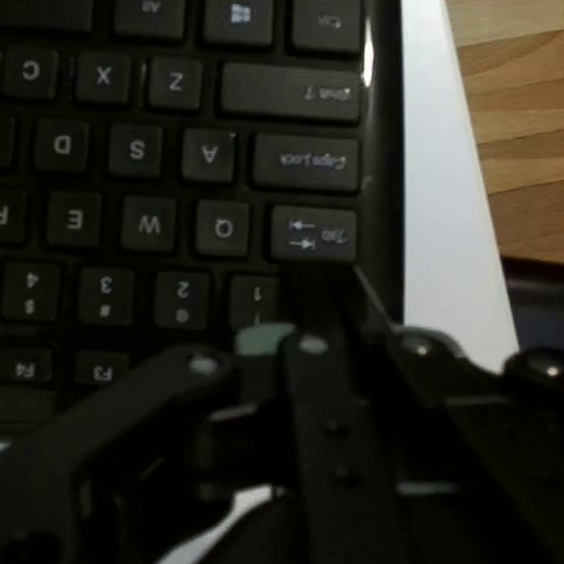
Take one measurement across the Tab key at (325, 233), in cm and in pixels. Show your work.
True span ≈ 2.2 cm
Edge pixels: (270, 232), (356, 235)
Span in the image = √((356 - 270)² + (235 - 232)²) = 86 px
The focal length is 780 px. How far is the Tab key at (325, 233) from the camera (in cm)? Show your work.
Depth = focal length · true span / span in the image = 780 · 2.2 / 86 = 20.0 cm
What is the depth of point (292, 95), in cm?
20.5
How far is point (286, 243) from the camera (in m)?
0.199
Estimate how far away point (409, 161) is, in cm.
22.5
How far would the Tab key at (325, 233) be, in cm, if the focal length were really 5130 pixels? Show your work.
Depth = focal length · true span / span in the image = 5130 · 2.2 / 86 = 131.2 cm
